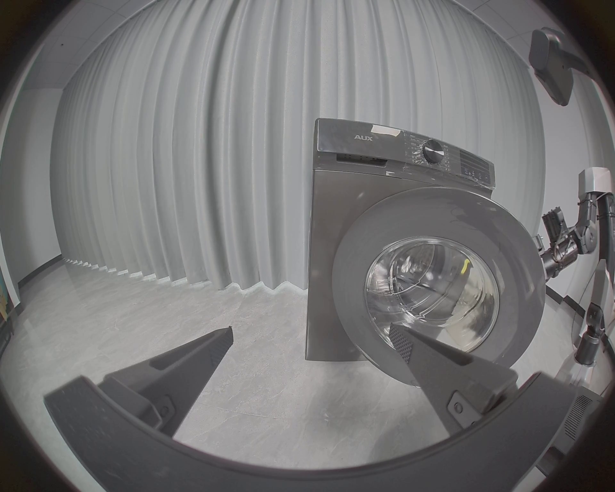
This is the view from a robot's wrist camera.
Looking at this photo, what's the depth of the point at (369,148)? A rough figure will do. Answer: 13 in
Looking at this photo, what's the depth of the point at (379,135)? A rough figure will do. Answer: 13 in
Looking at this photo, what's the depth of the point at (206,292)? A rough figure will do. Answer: 39 in
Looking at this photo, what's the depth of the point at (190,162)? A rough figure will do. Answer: 32 in
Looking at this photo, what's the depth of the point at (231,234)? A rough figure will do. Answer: 37 in
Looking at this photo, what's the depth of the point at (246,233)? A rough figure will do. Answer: 38 in
